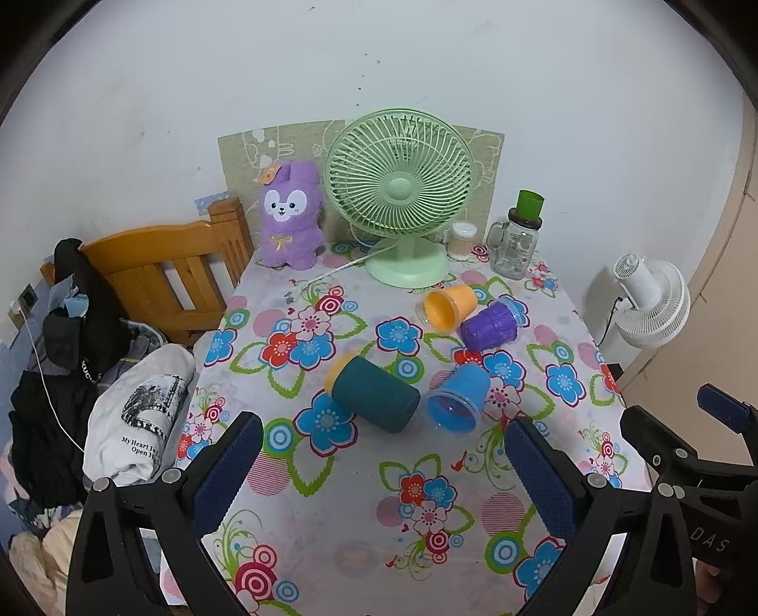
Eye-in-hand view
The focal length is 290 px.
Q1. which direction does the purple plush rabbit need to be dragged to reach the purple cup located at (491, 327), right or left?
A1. Right.

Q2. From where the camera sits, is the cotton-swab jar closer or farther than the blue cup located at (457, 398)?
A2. Farther.

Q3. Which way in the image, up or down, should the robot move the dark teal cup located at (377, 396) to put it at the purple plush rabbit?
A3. Up.

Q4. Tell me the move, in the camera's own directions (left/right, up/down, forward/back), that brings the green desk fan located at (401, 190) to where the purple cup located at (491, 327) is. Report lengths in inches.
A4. 5.4 inches right / 7.4 inches down / 1.9 inches forward.

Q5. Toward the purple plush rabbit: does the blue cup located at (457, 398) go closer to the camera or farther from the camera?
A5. Farther.

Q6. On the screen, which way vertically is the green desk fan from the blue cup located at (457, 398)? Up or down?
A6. Up.

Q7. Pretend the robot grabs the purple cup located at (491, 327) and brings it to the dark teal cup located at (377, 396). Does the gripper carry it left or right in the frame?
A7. Left.

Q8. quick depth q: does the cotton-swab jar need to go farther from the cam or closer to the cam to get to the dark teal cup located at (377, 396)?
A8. Closer.

